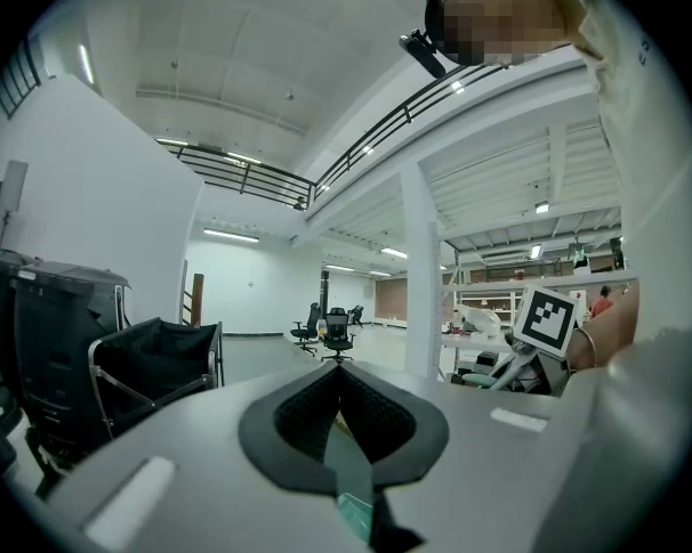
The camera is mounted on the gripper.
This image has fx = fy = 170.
depth separation the spot at pixel (256, 198) to the spot at pixel (244, 253) = 0.90 m
closer: the spot at pixel (192, 369) or the spot at pixel (435, 236) = the spot at pixel (192, 369)
camera range to the spot at pixel (373, 152) = 1.83 m
camera depth of the spot at pixel (239, 135) = 3.99 m
